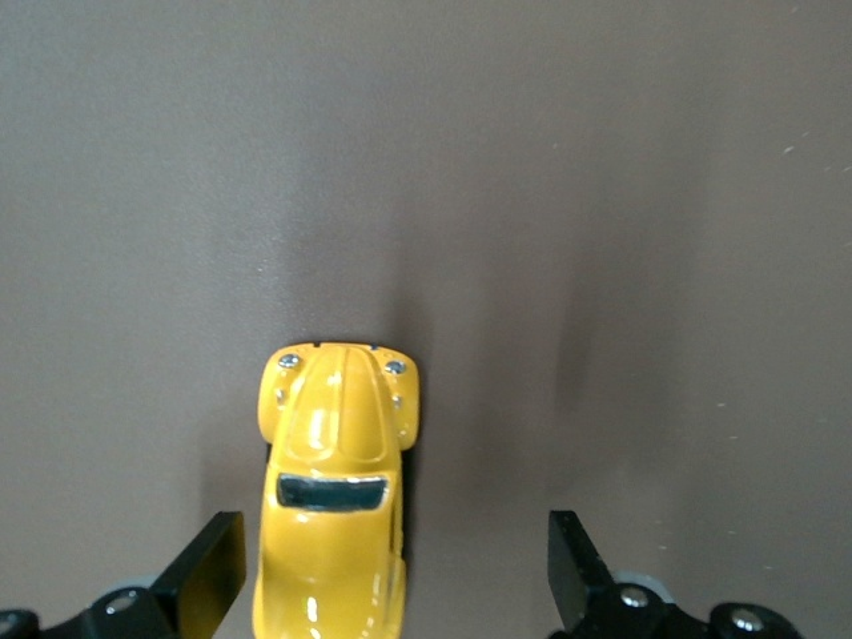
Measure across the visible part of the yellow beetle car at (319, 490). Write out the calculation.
Physical span ~ 3.8 cm
Endpoints: (264, 489), (401, 493)
Span in pixels = sqrt((401 - 264)**2 + (493 - 489)**2) = 137 px
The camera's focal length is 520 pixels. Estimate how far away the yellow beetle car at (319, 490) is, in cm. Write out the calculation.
Distance = focal length * physical span / span in pixels = 520 * 3.8 / 137 = 14.4 cm
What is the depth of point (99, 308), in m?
0.16
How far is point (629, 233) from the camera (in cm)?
17.3
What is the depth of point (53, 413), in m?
0.16
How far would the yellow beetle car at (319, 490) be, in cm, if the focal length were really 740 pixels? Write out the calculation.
Distance = focal length * physical span / span in pixels = 740 * 3.8 / 137 = 20.5 cm
